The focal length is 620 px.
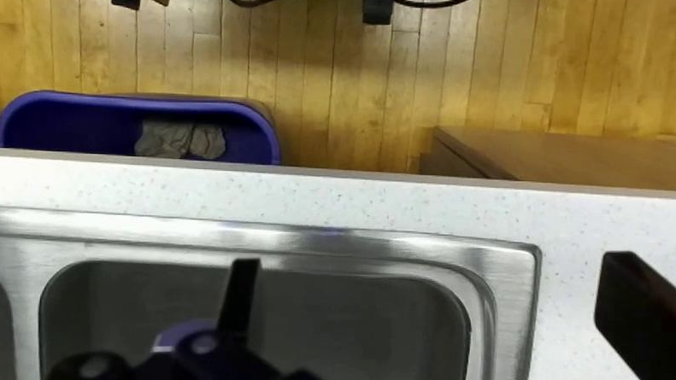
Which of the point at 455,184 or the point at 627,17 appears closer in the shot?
the point at 455,184

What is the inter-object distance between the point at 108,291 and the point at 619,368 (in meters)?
0.475

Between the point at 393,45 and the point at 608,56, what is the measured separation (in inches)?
17.77

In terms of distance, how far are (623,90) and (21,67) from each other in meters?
1.271

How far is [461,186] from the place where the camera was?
0.490m

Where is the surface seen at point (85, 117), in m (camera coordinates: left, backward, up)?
(0.398, -0.972, 0.114)

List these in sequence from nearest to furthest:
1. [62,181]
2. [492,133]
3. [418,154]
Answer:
[62,181], [492,133], [418,154]

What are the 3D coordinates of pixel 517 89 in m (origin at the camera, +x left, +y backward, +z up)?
(-0.379, -1.346, 0.213)

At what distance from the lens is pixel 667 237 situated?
0.502m

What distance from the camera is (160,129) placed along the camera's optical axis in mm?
1271

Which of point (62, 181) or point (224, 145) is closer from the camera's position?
point (62, 181)

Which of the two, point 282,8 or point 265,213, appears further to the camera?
point 282,8

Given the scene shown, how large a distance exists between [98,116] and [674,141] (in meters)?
1.170

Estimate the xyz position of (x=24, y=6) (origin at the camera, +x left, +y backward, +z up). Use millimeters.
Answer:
(645, -1268, 377)

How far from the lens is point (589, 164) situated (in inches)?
38.36

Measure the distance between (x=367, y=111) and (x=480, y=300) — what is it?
0.876m

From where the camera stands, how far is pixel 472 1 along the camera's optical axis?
51.37 inches

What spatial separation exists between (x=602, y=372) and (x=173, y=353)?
49.9cm

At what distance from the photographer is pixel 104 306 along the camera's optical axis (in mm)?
616

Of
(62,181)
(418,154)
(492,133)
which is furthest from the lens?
(418,154)

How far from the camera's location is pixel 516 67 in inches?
52.62

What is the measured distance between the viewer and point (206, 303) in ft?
2.069

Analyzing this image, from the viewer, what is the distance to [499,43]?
1.325 m
